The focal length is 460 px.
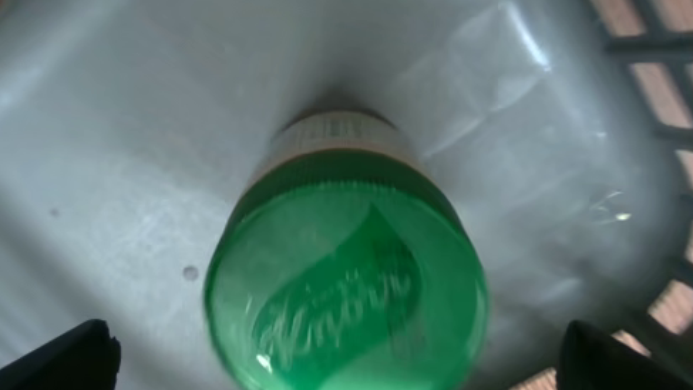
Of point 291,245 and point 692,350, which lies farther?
point 692,350

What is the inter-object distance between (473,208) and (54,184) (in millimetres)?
173

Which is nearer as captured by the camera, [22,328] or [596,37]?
[596,37]

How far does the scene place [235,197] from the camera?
0.19 m

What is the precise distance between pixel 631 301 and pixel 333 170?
15.0 cm

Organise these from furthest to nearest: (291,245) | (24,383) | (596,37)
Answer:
(596,37), (291,245), (24,383)

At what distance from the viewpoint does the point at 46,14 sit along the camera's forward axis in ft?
0.52

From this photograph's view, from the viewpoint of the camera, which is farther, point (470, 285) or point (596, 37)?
point (596, 37)

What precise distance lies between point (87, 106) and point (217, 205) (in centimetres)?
6.4

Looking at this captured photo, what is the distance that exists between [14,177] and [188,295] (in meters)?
0.09

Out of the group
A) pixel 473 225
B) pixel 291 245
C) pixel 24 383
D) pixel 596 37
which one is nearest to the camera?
pixel 24 383

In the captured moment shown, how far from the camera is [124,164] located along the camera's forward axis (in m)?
0.18

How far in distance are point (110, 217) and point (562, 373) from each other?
0.575 ft

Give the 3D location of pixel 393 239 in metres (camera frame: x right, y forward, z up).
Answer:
(0.010, 0.098, -0.009)

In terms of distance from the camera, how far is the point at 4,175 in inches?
7.21

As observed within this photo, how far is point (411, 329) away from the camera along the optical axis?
10.1 cm

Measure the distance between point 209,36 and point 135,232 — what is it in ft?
0.29

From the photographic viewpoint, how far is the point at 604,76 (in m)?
0.17

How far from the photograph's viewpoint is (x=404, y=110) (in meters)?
0.18

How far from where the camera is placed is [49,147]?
17.9 cm

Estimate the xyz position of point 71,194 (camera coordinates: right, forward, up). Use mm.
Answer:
(-115, 186, 0)

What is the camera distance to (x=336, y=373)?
0.10 m

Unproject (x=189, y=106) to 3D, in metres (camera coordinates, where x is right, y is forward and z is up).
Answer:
(-0.061, 0.175, 0.034)
